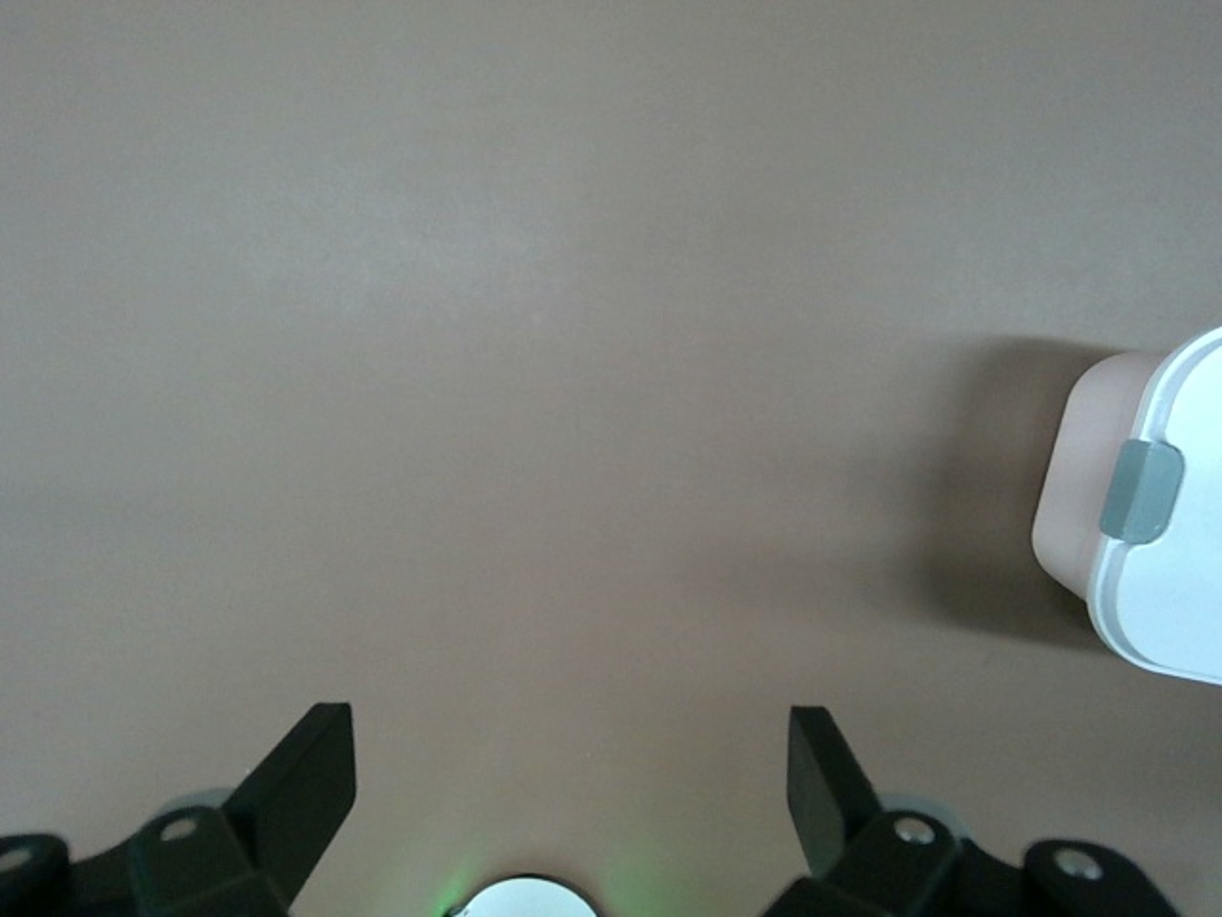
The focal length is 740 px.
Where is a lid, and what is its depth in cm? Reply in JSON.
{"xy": [1156, 577], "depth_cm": 48.1}
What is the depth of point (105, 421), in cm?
63.9
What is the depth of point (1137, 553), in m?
0.478
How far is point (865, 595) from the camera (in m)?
0.645
